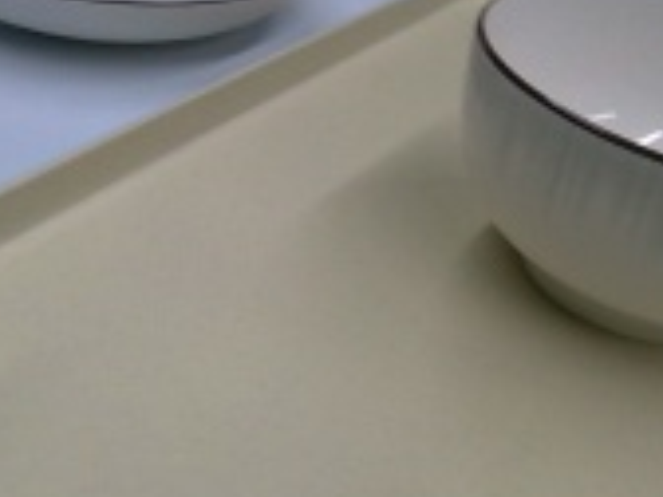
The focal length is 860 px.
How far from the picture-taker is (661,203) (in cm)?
18.2

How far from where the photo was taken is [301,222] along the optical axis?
24.9cm

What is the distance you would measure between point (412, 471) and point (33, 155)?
15.1cm

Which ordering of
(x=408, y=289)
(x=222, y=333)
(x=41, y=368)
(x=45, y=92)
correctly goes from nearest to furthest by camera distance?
1. (x=41, y=368)
2. (x=222, y=333)
3. (x=408, y=289)
4. (x=45, y=92)

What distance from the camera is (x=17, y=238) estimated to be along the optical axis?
8.62 inches

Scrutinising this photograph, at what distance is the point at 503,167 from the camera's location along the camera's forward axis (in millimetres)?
207

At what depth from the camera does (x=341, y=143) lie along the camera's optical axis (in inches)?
11.39

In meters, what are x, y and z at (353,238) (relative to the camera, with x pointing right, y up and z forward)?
(0.005, 0.003, 0.248)

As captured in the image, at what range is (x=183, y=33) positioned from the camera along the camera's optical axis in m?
0.309

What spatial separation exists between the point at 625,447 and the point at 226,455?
90mm

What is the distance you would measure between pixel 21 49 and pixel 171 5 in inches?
2.66

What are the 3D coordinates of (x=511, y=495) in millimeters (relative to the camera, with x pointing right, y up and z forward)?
(36, -50, 184)

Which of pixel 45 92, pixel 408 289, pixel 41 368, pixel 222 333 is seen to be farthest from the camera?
pixel 45 92

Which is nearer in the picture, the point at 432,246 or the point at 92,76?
the point at 432,246

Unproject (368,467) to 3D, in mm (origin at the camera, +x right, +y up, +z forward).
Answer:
(7, -45, 183)

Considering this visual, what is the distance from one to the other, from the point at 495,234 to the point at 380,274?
0.045m

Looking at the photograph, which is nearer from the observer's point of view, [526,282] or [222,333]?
[222,333]

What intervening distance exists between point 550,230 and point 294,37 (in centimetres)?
19.2

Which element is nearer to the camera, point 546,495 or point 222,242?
point 546,495

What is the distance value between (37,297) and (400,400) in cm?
9.0

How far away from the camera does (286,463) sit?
17.9cm

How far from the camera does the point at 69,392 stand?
182 millimetres

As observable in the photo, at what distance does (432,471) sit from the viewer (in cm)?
18.5
